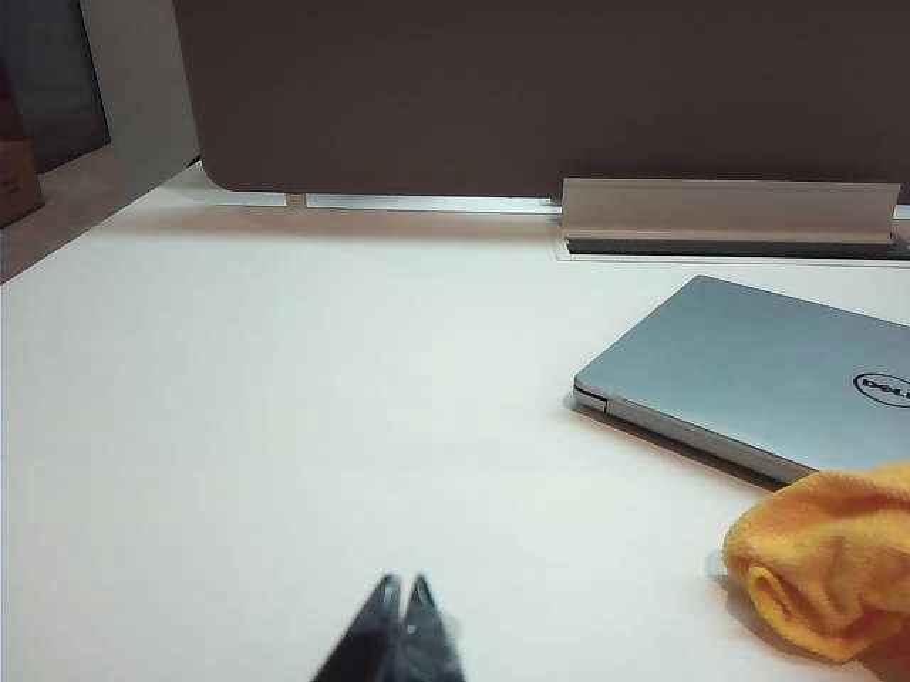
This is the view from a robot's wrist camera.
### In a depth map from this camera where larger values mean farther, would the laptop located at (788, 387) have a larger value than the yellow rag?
Yes

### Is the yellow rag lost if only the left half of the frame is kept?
Yes

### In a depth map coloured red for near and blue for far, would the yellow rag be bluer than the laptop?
No

